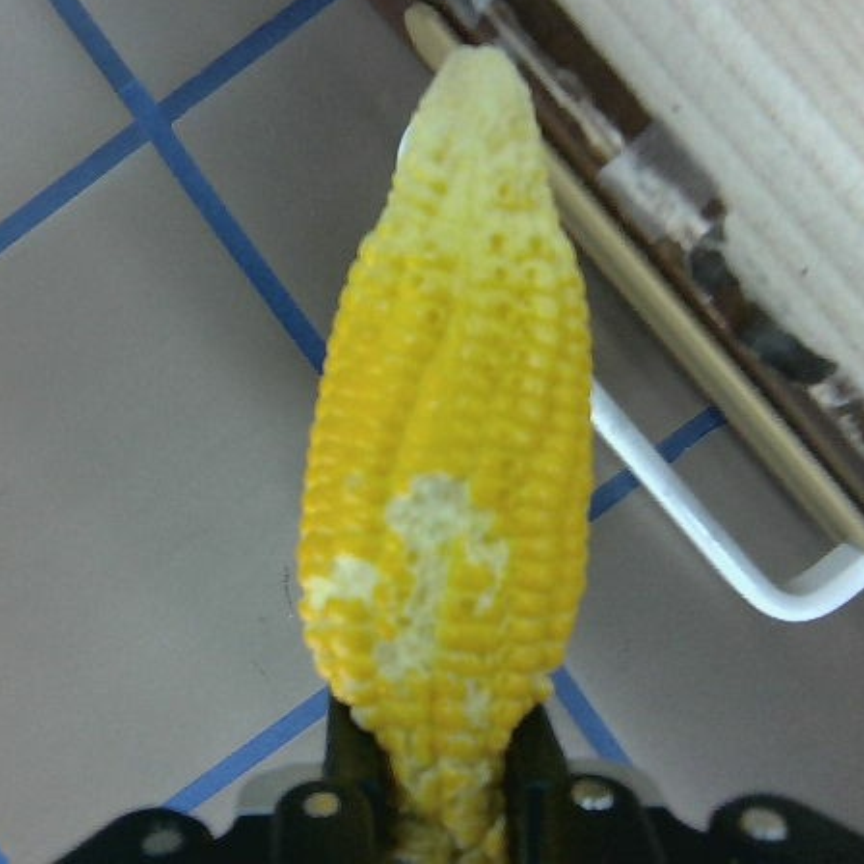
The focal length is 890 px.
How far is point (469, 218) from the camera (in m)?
0.141
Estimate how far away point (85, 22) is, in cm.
38.2
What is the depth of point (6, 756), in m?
0.393
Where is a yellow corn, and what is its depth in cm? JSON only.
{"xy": [446, 488], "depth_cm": 13.4}
